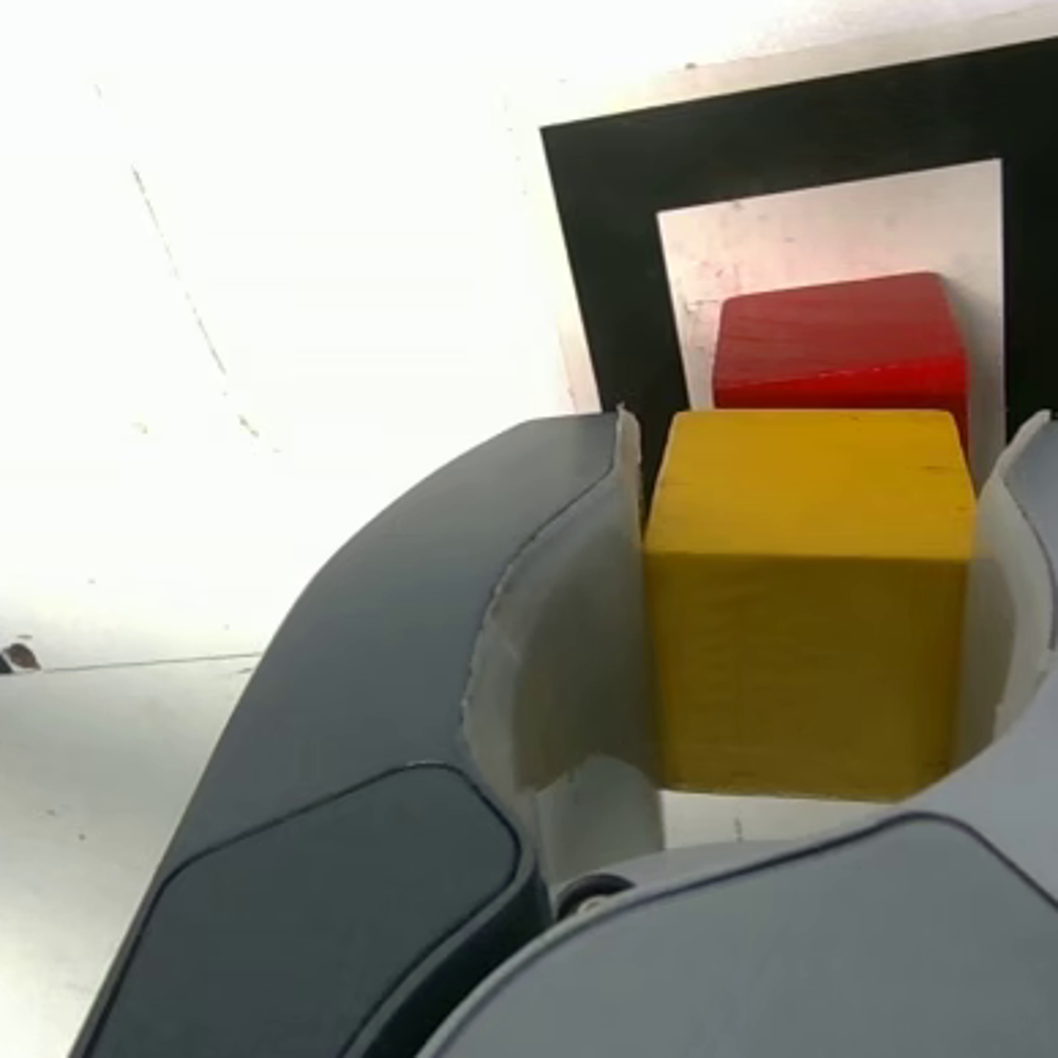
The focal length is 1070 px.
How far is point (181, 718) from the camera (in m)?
0.277
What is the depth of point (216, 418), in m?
0.228
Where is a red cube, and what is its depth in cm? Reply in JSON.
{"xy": [857, 342], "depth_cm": 17.0}
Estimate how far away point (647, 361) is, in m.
0.211
